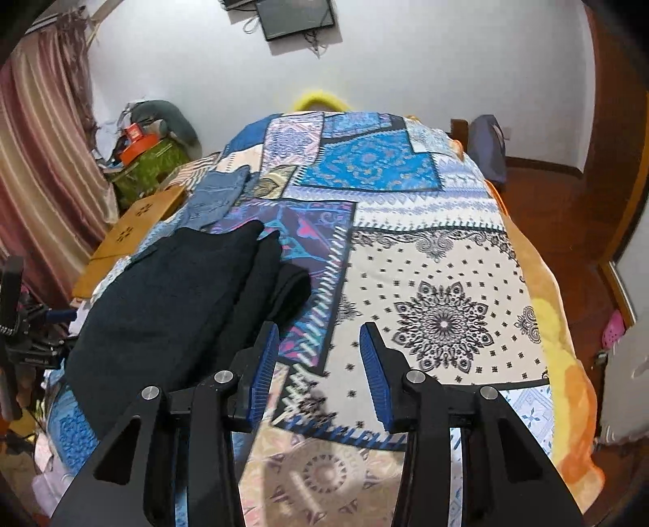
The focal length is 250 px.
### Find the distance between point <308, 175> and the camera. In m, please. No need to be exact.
0.45 m.

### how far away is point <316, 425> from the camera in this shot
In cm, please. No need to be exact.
16 cm.

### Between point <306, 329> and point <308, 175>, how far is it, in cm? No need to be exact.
33 cm.

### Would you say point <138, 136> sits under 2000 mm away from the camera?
Yes.

